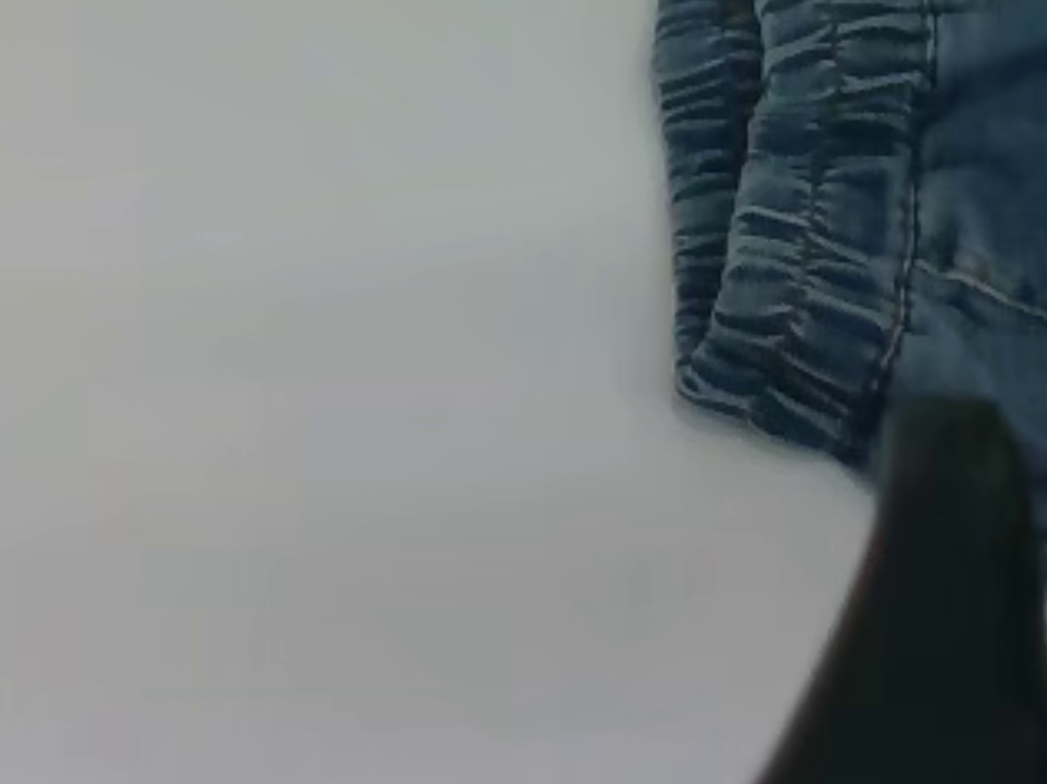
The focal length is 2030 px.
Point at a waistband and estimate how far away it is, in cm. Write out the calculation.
Location: (792, 107)
Edge pixels: (655, 82), (933, 62)
Size in the image = √((933 − 655)² + (82 − 62)²) = 279 px
True size ≈ 7.1 cm
Distance = focal length × true size / size in the image = 2030 × 7.1 / 279 = 51.7 cm
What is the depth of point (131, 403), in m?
0.471
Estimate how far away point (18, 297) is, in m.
0.486
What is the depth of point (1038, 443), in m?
0.449
